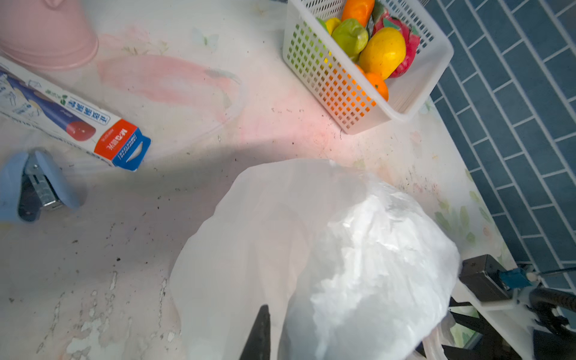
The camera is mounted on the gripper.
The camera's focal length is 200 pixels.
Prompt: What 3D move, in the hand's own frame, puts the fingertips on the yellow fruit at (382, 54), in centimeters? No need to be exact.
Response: Move 18 cm to the right, 13 cm up and 35 cm forward.

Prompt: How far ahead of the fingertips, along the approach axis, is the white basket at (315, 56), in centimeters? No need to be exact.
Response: About 31 cm along the axis.

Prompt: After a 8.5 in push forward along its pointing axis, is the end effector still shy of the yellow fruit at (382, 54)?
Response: yes

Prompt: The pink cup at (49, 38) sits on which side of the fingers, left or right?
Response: For the pink cup at (49, 38), it's left.

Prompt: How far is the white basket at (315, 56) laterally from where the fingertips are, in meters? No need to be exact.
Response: 0.05 m to the right, roughly.

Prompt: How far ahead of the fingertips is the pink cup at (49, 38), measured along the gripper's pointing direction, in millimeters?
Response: 190 mm in the pointing direction.

